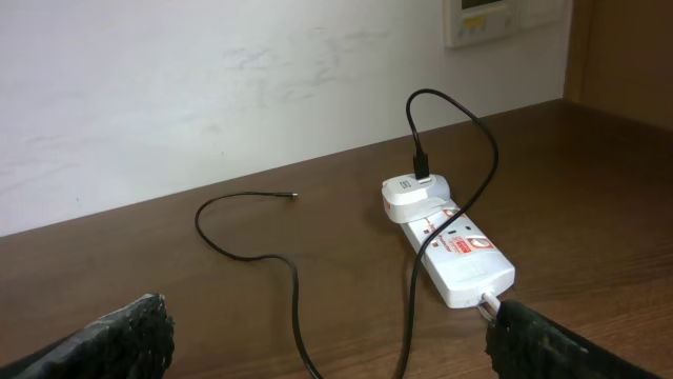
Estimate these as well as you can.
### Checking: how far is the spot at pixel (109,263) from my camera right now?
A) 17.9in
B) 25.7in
A)

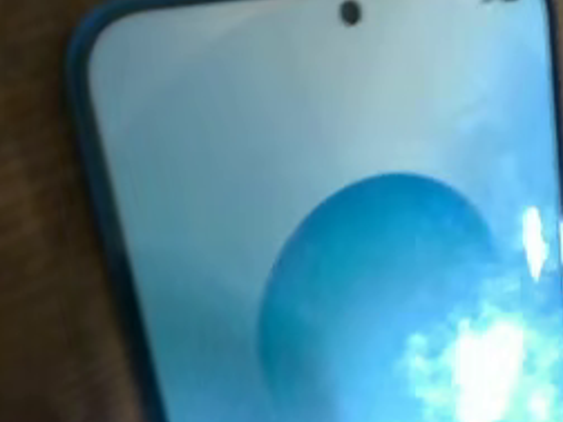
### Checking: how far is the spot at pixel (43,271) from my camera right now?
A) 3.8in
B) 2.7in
A)

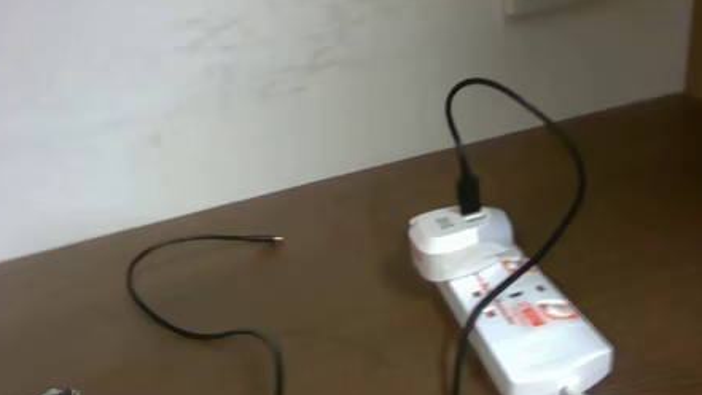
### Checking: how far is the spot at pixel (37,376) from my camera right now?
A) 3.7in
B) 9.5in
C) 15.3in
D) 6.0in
C)

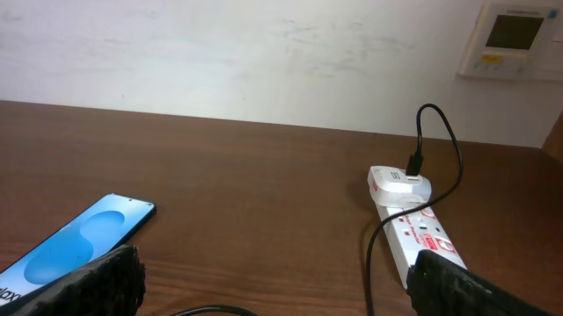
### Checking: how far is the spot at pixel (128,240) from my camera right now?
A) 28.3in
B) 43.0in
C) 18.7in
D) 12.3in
D)

